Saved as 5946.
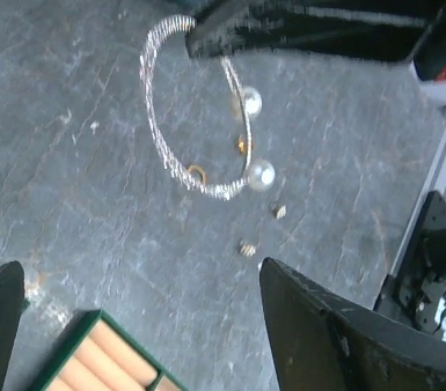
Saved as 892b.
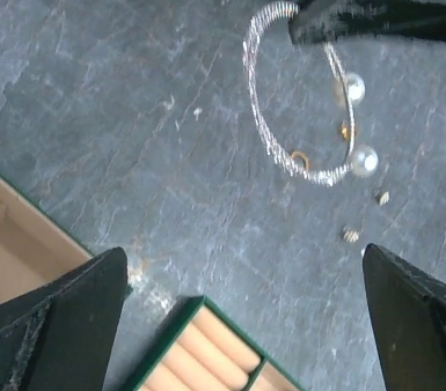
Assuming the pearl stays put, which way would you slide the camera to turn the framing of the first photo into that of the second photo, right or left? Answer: left
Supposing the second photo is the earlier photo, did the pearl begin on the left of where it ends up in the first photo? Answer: no
